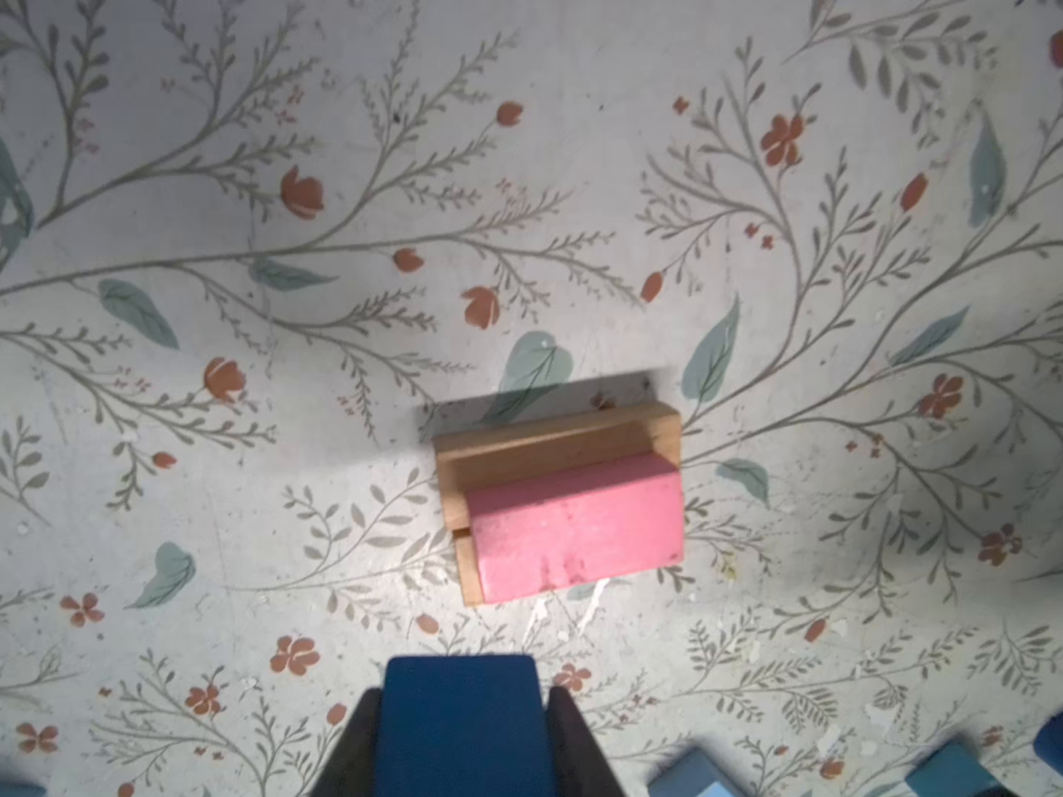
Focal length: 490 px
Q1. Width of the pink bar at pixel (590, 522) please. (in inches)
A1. 1.2 in

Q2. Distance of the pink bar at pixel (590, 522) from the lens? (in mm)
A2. 138 mm

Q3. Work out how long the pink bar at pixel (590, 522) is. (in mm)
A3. 60 mm

